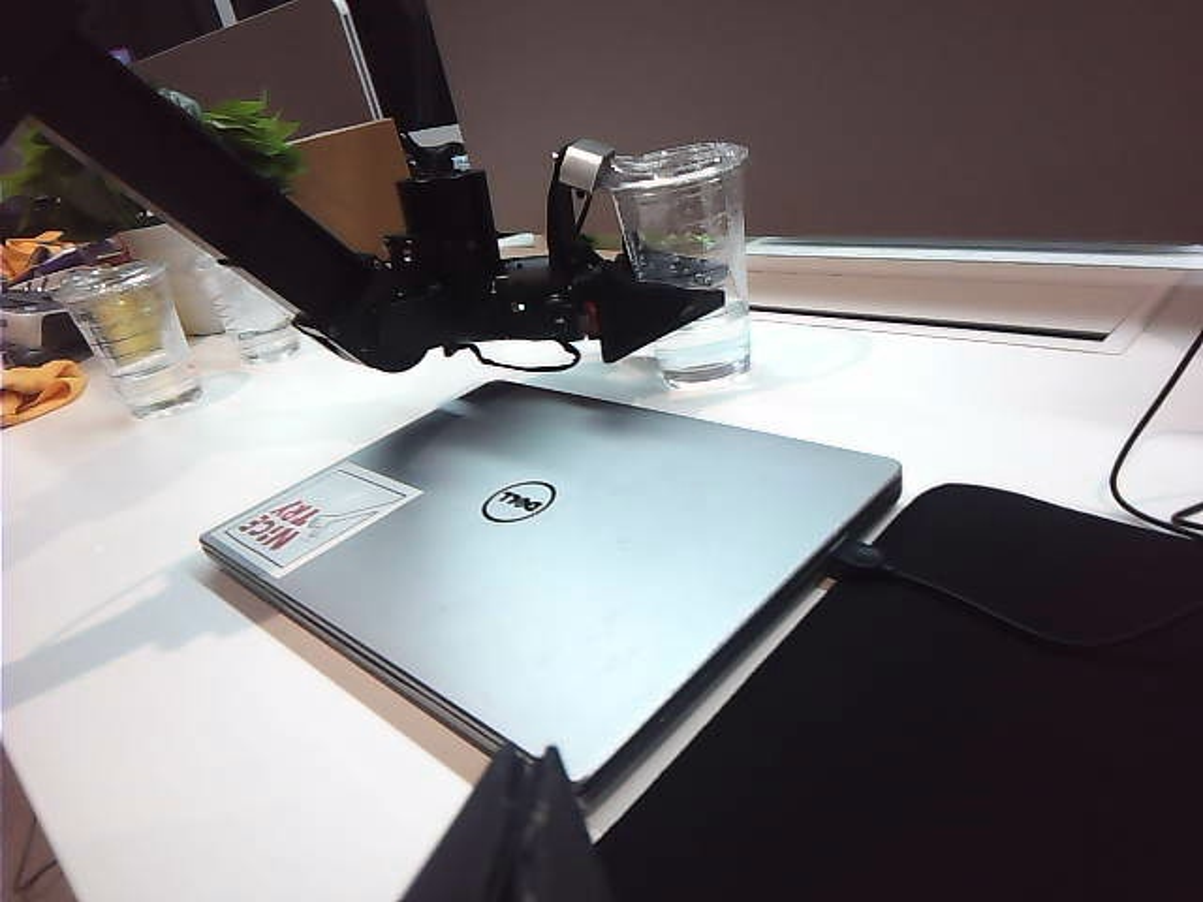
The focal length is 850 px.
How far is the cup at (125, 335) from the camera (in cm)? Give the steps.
Actual span ~ 13.2 cm
Edge pixels: (104, 267), (150, 414)
Apparent span = sqrt((150 - 104)**2 + (414 - 267)**2) = 154 px
Depth = focal length * actual span / apparent span = 850 * 13.2 / 154 = 72.9 cm
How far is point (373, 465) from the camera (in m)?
0.54
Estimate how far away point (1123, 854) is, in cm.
23.5
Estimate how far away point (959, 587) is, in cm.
34.6
